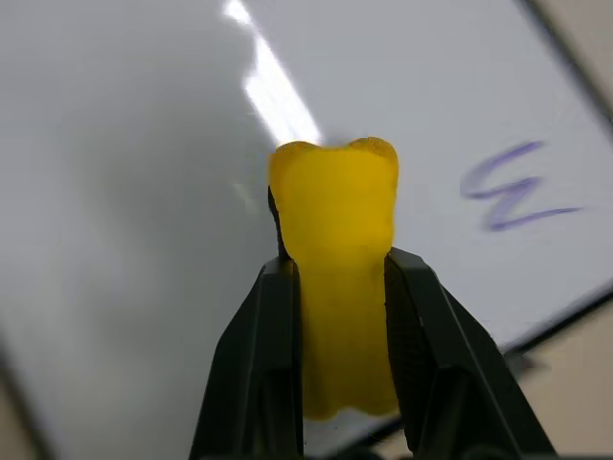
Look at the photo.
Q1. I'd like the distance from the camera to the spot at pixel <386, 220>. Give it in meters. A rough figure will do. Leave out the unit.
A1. 0.10

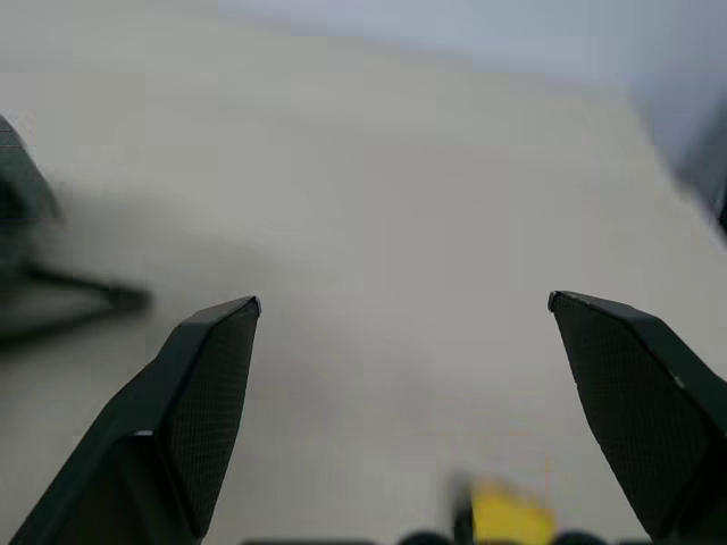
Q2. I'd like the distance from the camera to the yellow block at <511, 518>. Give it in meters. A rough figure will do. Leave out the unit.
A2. 0.17

